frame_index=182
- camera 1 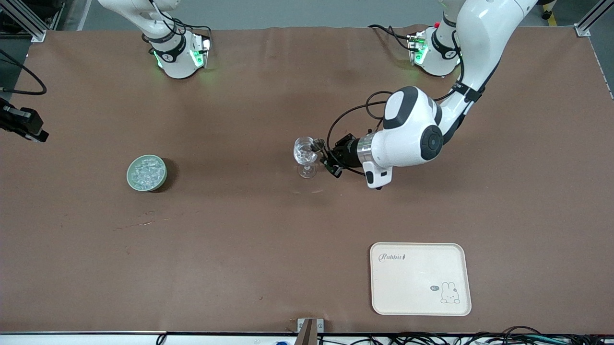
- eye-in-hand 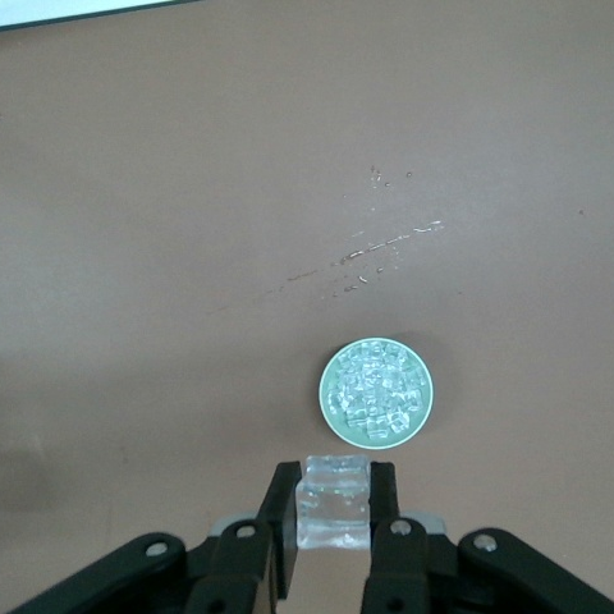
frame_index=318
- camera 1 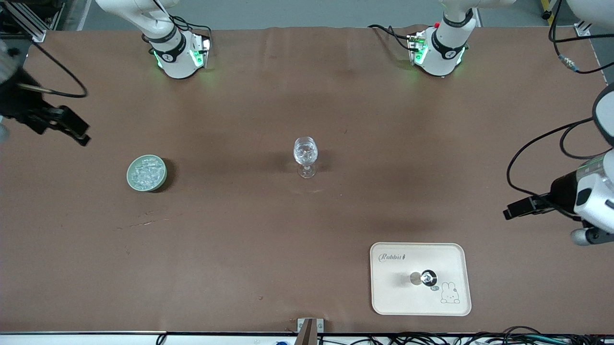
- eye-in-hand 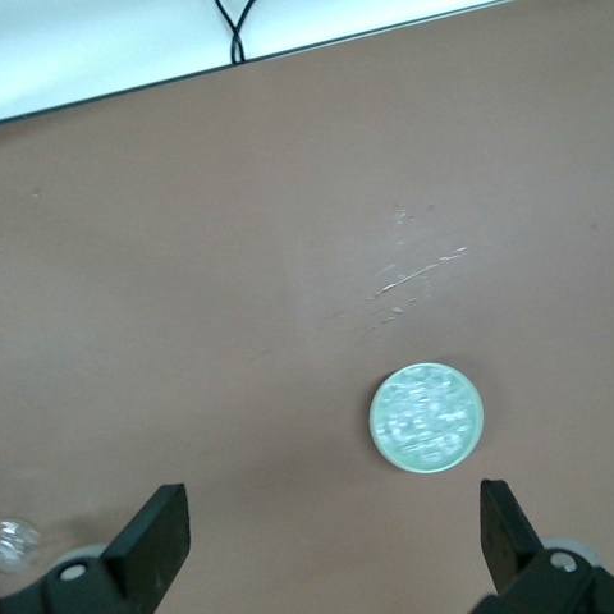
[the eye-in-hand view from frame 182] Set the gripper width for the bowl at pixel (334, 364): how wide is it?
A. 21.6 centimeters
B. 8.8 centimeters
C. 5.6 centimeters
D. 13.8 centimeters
D. 13.8 centimeters
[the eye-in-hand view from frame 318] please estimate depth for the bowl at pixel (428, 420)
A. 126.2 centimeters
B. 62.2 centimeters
B. 62.2 centimeters
